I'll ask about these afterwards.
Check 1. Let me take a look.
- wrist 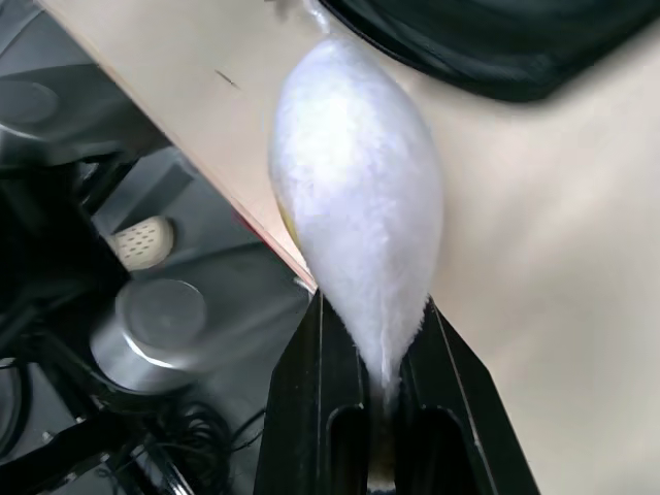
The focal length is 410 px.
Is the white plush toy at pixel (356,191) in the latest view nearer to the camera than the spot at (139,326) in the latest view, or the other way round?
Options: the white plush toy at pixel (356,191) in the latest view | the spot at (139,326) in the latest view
the white plush toy at pixel (356,191) in the latest view

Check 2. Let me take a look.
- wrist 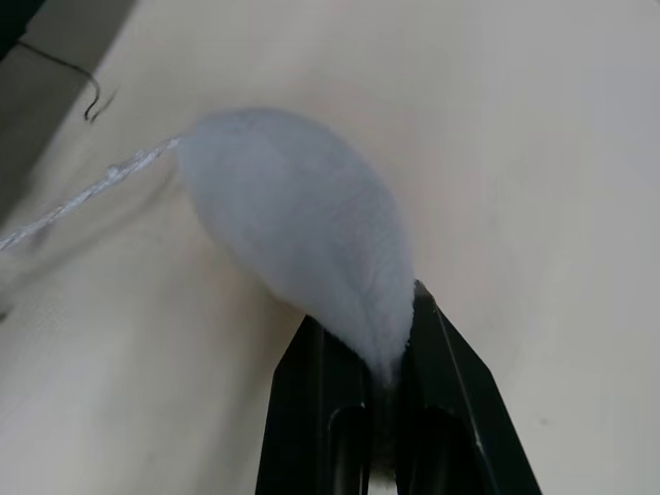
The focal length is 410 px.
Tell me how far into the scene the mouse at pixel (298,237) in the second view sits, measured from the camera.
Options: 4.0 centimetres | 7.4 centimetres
7.4 centimetres

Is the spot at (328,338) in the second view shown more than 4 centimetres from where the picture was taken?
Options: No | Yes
Yes

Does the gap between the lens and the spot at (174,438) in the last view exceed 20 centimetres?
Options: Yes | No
No

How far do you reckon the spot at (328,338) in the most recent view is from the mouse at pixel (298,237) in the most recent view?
2.0 centimetres

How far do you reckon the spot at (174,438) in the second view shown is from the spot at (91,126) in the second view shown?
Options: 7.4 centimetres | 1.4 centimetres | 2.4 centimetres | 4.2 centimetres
7.4 centimetres

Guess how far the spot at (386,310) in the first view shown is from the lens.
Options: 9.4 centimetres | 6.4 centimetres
6.4 centimetres

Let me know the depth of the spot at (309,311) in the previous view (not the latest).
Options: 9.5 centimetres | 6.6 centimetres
6.6 centimetres

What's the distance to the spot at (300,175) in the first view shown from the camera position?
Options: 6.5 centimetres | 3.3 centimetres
6.5 centimetres

